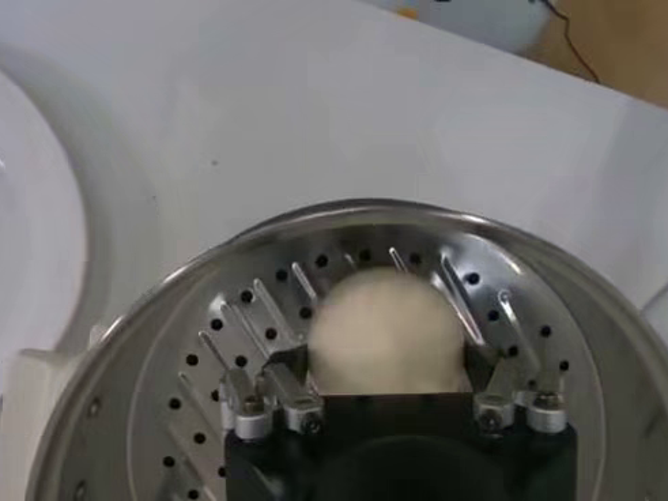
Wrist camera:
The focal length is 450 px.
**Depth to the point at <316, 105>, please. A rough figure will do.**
Roughly 38 centimetres from the viewpoint.

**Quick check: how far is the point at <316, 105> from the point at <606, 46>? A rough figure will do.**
Approximately 93 centimetres.

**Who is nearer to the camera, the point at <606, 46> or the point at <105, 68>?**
The point at <105, 68> is closer to the camera.

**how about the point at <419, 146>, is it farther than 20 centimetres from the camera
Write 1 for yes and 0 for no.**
1

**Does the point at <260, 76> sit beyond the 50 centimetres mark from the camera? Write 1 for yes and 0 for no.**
0

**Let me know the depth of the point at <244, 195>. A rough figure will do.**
It's 39 centimetres away.

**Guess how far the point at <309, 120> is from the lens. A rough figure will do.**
Maybe 38 centimetres.

